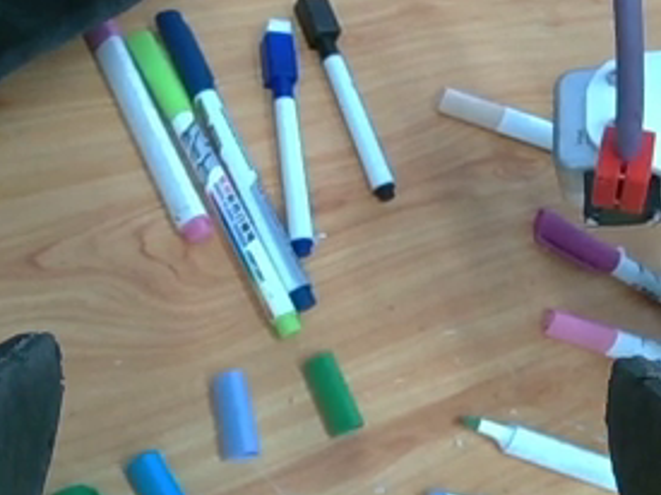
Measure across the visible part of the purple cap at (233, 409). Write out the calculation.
Real size ≈ 3.0 cm
Edge pixels: (228, 372), (241, 457)
Size in pixels = √((241 - 228)² + (457 - 372)²) = 86 px
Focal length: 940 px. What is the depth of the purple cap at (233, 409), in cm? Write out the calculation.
Depth = focal length · real size / size in pixels = 940 · 3.0 / 86 = 32.8 cm
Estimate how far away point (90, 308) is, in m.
0.339
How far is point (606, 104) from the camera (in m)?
0.294
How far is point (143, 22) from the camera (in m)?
0.403
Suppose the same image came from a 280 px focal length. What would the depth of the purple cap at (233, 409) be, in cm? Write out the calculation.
Depth = focal length · real size / size in pixels = 280 · 3.0 / 86 = 9.8 cm
